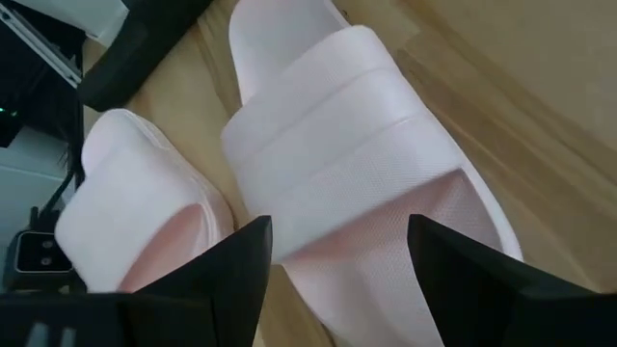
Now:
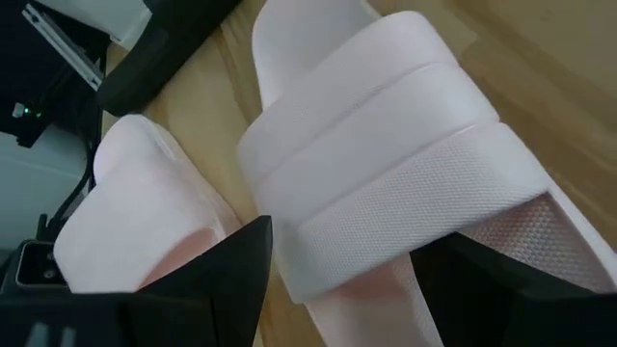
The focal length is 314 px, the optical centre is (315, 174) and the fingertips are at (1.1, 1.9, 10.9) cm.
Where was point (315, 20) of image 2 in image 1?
[284, 17]
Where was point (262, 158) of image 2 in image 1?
[242, 146]
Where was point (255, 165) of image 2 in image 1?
[237, 152]
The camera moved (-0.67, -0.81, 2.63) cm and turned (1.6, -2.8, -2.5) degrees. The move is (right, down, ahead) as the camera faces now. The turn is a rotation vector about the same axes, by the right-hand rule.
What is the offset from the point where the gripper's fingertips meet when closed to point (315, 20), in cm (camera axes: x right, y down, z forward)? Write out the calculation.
In image 1: (284, 17)
Lens distortion: small
Corrected for the turn = (284, 17) rotated by (-1.6, 2.8, 2.5) degrees = (306, 27)
Shift in x = 306 - 315 = -9 px, too small to triangulate
Depth ~ 17.9 cm
Right of the camera = (x - centre x) * depth / focal length = (315 - 315) * 17.9 / 314 = 0.0 cm
Down from the camera = (y - centre y) * depth / focal length = (20 - 174) * 17.9 / 314 = -8.8 cm
From the fingertips = (right, down, depth) - fingertips = (0.0, -8.8, 17.9) - (1.1, 1.9, 10.9) = (-1.1, -10.7, 7.0) cm
Between the fingers? no
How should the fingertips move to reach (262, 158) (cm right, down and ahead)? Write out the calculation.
In image 1: (242, 146)
Lens distortion: small
Corrected for the turn = (242, 146) rotated by (-1.6, 2.8, 2.5) degrees = (259, 152)
Shift in y = 152 - 158 = -6 px, too small to triangulate
Depth ~ 13.0 cm
Right of the camera = (x - centre x) * depth / focal length = (262 - 315) * 13.0 / 314 = -2.2 cm
Down from the camera = (y - centre y) * depth / focal length = (158 - 174) * 13.0 / 314 = -0.7 cm
From the fingertips = (right, down, depth) - fingertips = (-2.2, -0.7, 13.0) - (1.1, 1.9, 10.9) = (-3.3, -2.6, 2.1) cm
Between the fingers? no
